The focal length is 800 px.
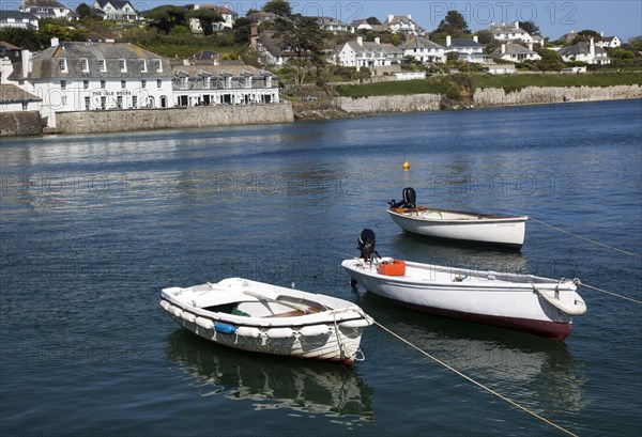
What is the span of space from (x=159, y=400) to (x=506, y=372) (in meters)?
7.03

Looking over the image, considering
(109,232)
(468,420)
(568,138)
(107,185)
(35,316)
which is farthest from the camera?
(568,138)

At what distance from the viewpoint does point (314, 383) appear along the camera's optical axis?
1586cm

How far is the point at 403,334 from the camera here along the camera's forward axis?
1889 cm

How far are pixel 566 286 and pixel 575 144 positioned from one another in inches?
2046

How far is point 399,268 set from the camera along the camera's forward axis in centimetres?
2092

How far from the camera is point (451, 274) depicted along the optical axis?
20.5m

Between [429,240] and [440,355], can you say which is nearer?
[440,355]

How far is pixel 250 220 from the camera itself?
34.2m

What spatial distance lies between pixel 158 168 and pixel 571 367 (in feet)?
140

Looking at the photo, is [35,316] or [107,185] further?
[107,185]

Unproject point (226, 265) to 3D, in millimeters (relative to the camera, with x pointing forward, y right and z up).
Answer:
(25672, -3050, -1516)

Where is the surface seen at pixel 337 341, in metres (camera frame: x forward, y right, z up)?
(15.91, 0.33, -2.46)

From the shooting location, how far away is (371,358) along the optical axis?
17.2m

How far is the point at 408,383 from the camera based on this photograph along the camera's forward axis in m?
15.9

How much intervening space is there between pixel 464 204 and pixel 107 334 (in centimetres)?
2197

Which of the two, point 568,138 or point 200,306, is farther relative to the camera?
point 568,138

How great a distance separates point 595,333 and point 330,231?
14.2m

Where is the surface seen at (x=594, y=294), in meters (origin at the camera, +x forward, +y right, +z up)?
(21.38, 7.33, -2.04)

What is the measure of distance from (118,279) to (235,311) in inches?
287

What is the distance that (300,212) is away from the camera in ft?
119

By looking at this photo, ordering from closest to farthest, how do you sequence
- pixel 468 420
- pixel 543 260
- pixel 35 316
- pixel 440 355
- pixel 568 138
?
pixel 468 420
pixel 440 355
pixel 35 316
pixel 543 260
pixel 568 138

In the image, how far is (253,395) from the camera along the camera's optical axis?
15.5 metres
